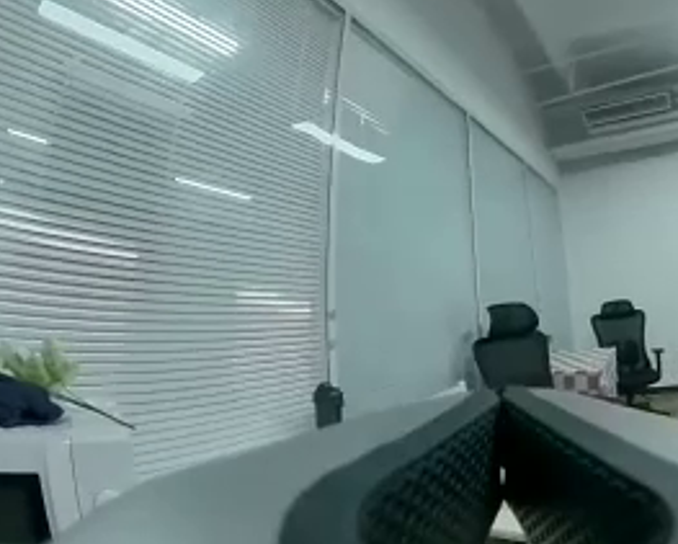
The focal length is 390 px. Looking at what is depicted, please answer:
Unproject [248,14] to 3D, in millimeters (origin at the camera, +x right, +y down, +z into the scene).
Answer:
(-345, -797, 1139)

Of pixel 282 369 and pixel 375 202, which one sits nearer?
pixel 282 369

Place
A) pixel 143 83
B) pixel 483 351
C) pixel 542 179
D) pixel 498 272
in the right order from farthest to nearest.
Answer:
pixel 542 179 → pixel 498 272 → pixel 483 351 → pixel 143 83

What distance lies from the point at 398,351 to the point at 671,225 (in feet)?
10.739

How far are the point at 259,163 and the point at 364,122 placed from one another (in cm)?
53.5

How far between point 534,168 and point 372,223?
90.24 inches

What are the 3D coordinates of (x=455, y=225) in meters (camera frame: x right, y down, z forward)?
(0.592, -0.234, 1.967)

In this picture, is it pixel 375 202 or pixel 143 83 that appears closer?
pixel 143 83

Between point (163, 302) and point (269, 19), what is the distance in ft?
3.069

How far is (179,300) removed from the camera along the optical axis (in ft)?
3.342

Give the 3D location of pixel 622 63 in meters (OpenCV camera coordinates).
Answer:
(2.432, -1.852, 2.478)

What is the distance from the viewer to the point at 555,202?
11.372ft

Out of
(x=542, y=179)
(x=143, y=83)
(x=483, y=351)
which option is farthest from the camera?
(x=542, y=179)

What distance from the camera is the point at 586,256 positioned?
3.428 meters

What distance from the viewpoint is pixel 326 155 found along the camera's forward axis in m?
1.374

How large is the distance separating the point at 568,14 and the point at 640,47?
0.868 metres

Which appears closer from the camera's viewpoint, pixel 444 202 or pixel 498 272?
pixel 444 202

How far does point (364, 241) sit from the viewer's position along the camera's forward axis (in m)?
1.482

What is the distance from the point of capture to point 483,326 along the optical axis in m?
2.096

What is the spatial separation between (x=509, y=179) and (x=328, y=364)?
2022 millimetres

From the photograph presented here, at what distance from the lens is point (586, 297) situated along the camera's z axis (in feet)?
11.215

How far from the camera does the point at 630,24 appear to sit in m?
2.026

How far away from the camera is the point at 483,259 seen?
2.165 m
